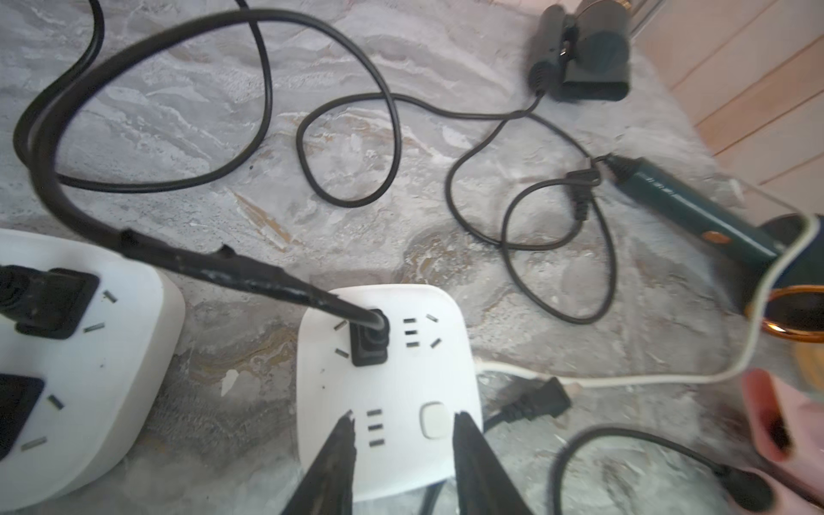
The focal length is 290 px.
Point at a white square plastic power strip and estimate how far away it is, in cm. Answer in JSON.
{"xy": [404, 395], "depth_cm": 14.9}
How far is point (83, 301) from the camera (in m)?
0.125
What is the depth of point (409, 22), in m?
0.312
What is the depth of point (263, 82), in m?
0.232
